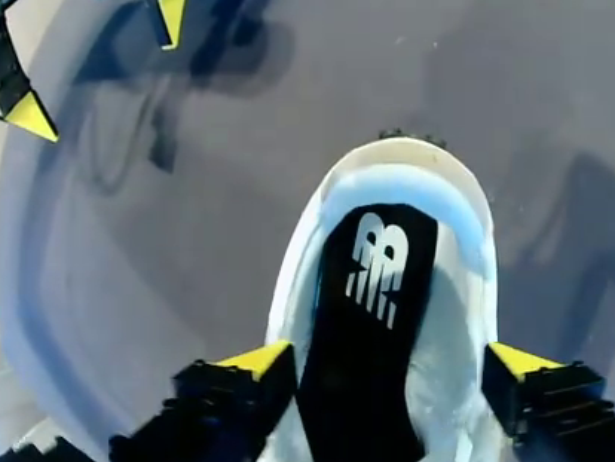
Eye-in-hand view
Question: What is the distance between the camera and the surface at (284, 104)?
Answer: about 20.9 centimetres

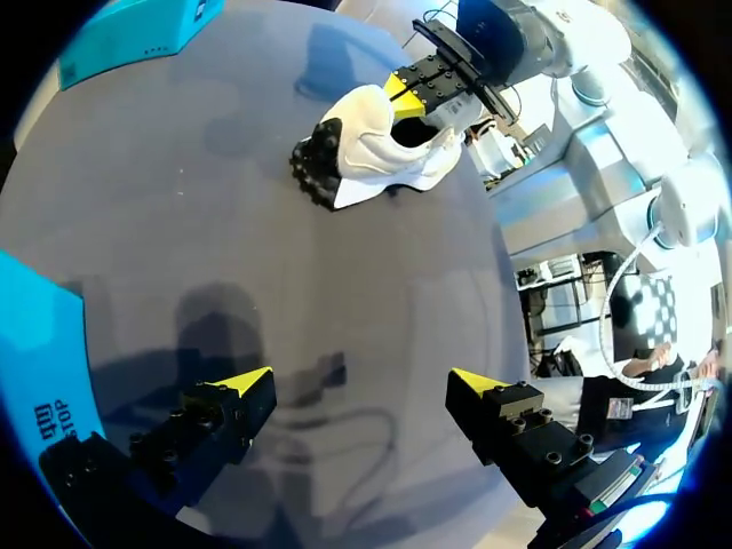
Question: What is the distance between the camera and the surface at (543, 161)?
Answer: about 57.3 centimetres

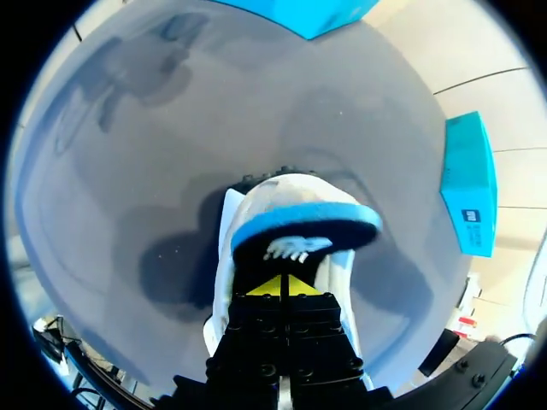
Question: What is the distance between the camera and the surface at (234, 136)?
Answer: about 16.8 centimetres

